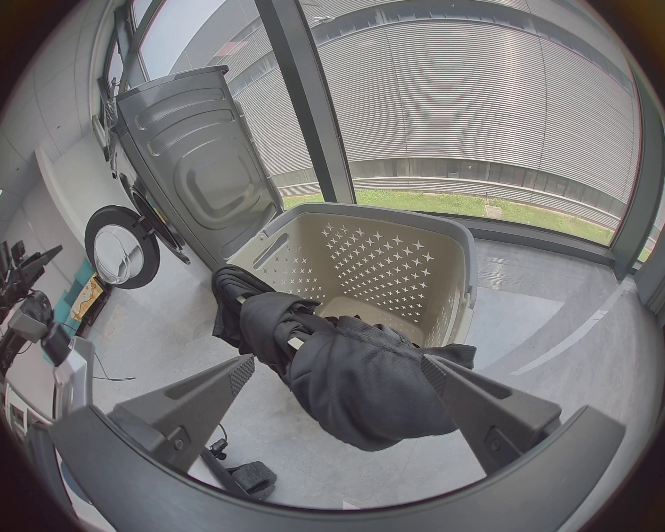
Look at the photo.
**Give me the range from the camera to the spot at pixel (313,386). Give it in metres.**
Close to 0.131 m.

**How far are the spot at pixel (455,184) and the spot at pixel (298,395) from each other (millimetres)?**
~828 mm

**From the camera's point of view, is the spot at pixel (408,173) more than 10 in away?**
yep

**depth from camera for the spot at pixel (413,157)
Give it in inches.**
I'd estimate 23.9 in.

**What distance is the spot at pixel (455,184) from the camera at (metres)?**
It's roughly 0.601 m from the lens.

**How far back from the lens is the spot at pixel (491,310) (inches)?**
17.0 in from the camera.

